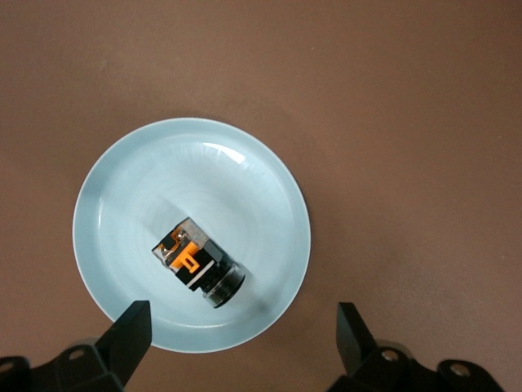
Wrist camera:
<question>Which way is the plate at (176, 169) from the gripper, left or right? Reply in plain English.</question>
<answer>Left, I think.</answer>
<question>Up or down relative to the camera picture to get the arm pointing at the plate at (176, 169)? Reply in plain English.</question>
<answer>Head up to aim at the plate at (176, 169).</answer>
<question>Distance the end effector must still advance to come level with the plate at (176, 169)? Reply in plain English.</question>
<answer>9.7 cm from the fingertips.</answer>
